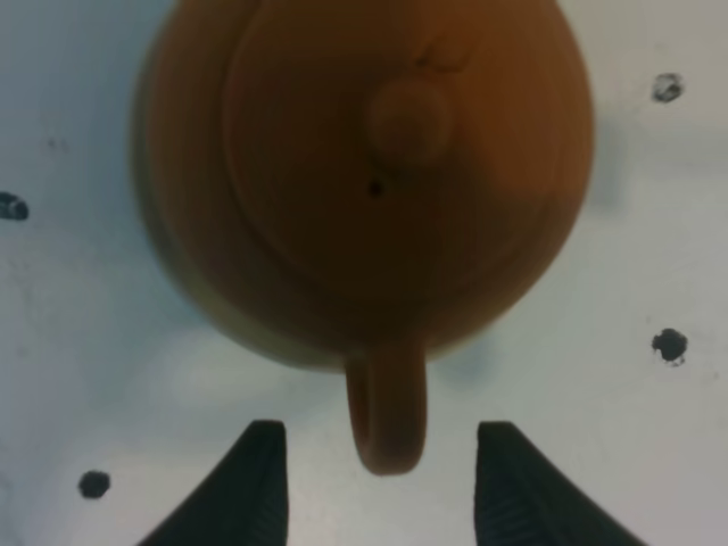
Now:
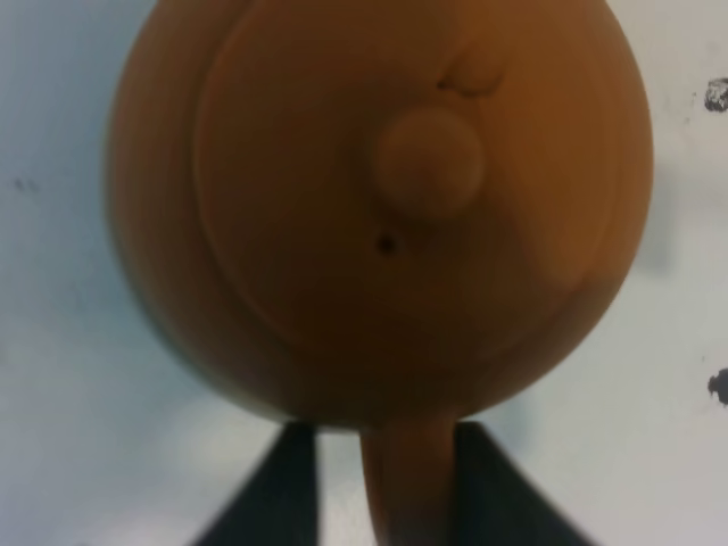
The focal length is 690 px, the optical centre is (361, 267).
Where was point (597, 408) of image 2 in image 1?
[553, 359]
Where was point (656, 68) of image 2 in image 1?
[611, 63]
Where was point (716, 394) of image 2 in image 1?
[659, 351]
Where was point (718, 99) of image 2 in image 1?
[663, 92]
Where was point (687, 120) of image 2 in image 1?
[637, 108]
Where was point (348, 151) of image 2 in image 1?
[345, 104]
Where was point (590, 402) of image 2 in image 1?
[547, 353]
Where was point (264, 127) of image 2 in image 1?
[278, 84]
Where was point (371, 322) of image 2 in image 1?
[359, 245]
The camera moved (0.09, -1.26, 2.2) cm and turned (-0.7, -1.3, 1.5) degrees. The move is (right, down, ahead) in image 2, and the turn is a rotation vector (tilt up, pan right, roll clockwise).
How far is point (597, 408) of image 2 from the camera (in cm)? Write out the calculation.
Same point in image 1: (553, 359)
Lens distortion: small
Without the rotation = (553, 359) rotated by (0.7, 1.3, -1.5) degrees = (572, 346)
Shift in y = 346 - 408 = -62 px
Pixels from centre = 346 - 267 = 79 px
Depth = (focal length · move down - pixels from centre · move ahead) / shift = (690 · (-1.26) - 79 · 2.2) / (-62) = (-869.4 - 173.8) / (-62) = -1043.2 / (-62) = 16.8 cm
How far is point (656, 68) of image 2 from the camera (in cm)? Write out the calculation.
Same point in image 1: (611, 63)
Lens distortion: small
Without the rotation = (611, 63) rotated by (0.7, 1.3, -1.5) degrees = (624, 45)
Shift in x = 624 - 656 = -32 px
Pixels from centre = 624 - 361 = 263 px
Depth = (focal length · move right - pixels from centre · move ahead) / shift = (690 · 0.09 - 263 · 2.2) / (-32) = (62.1 - 578.6) / (-32) = -516.5 / (-32) = 16.1 cm
